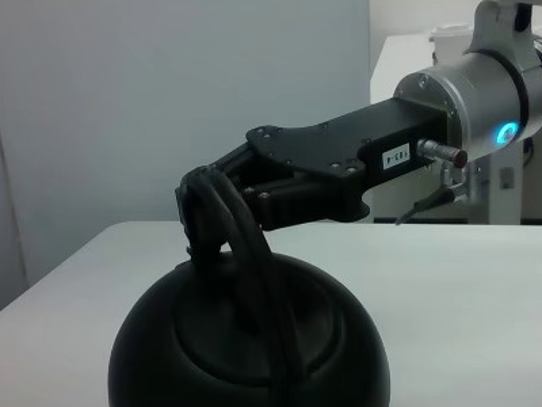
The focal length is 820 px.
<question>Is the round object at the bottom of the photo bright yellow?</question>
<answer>No, the round object is black.</answer>
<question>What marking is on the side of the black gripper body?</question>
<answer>There is a small white label with dark printed characters on it.</answer>
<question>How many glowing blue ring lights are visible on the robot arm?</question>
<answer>Just one.</answer>
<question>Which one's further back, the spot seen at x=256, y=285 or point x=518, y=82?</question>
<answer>point x=518, y=82</answer>
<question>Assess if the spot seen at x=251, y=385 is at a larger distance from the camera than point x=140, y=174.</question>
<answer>No.</answer>
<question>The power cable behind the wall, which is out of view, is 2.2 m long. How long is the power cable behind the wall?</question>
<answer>The power cable behind the wall is 2.2 m long.</answer>
